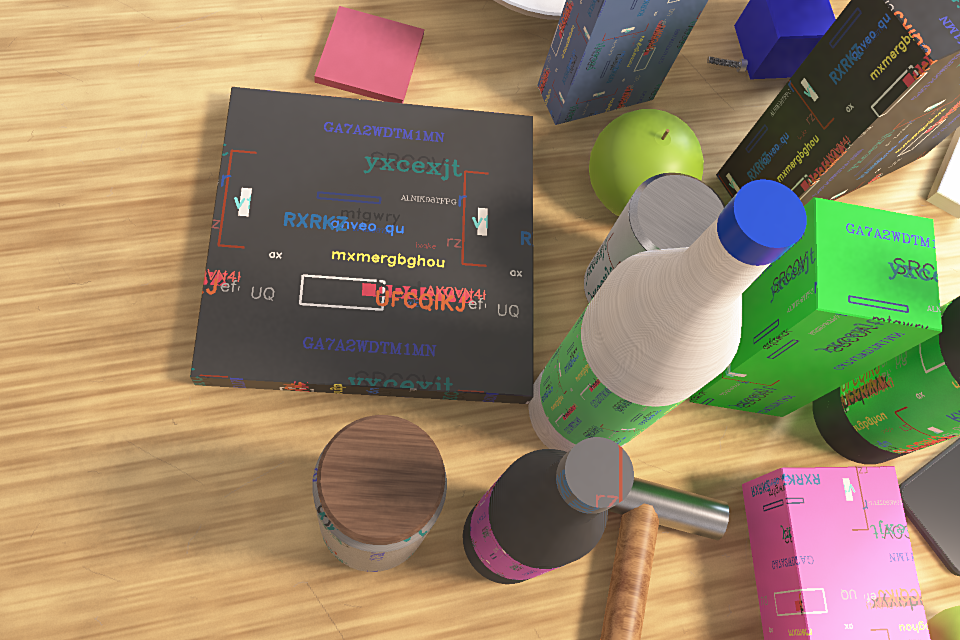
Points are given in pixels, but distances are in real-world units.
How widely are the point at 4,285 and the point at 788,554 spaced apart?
1.793ft

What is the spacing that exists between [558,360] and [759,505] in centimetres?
18.3

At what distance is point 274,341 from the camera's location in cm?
58.7

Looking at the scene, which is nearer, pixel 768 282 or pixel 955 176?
pixel 768 282

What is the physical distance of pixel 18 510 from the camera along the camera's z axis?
548 millimetres

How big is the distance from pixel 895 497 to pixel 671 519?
0.143 meters

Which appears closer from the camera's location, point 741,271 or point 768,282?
point 741,271

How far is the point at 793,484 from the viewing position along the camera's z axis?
22.06 inches

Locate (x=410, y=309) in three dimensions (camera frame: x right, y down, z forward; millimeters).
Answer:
(-48, -7, 609)

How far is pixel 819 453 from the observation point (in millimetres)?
637

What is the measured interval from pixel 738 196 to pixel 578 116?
378 mm

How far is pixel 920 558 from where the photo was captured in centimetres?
62.0

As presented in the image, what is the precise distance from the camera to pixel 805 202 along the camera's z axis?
66.1 cm

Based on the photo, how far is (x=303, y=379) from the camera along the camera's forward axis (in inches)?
22.88

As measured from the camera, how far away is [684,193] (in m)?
0.554

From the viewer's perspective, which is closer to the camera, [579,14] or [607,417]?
[607,417]

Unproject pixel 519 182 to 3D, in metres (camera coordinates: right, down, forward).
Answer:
(0.030, -0.103, 0.657)
